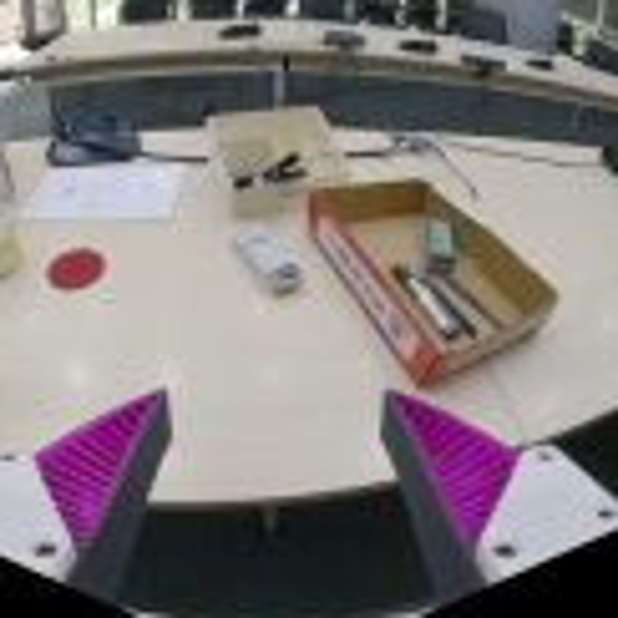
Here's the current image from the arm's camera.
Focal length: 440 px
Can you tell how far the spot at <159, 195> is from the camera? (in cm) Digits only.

74.5

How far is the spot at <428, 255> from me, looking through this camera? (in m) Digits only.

0.657

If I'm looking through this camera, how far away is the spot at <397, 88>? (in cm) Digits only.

358.1

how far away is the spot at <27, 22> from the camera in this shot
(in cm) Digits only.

337.6

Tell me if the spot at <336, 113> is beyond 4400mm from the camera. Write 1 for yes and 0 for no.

0

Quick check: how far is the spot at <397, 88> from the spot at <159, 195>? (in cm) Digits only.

350.9

